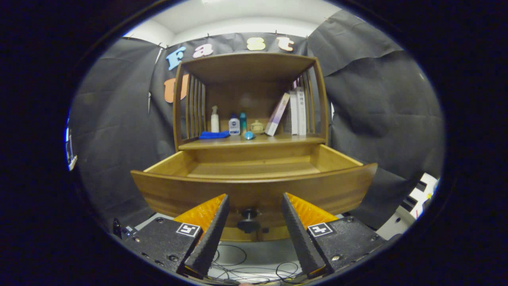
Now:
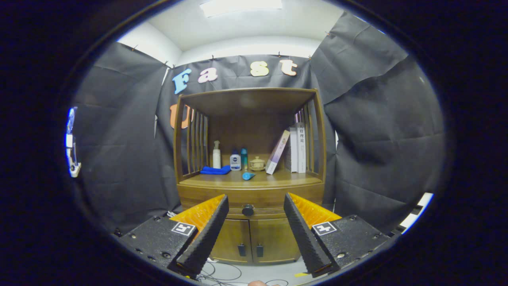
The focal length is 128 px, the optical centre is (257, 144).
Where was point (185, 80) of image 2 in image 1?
[180, 57]
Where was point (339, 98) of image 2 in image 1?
[336, 73]
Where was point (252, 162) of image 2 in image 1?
[251, 125]
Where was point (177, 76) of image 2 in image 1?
[171, 54]
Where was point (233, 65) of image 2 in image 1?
[229, 41]
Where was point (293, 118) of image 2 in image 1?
[292, 85]
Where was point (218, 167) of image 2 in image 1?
[217, 131]
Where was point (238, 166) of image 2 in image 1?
[237, 130]
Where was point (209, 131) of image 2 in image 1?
[206, 98]
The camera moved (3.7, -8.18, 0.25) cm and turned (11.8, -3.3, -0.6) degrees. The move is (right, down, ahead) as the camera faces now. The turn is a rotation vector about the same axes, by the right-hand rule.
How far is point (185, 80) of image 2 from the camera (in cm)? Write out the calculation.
In image 1: (180, 57)
Lens distortion: too large to triangulate
Depth ≈ 116.5 cm
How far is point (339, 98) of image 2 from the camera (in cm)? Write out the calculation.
In image 1: (336, 73)
Lens distortion: too large to triangulate
Depth ≈ 84.9 cm
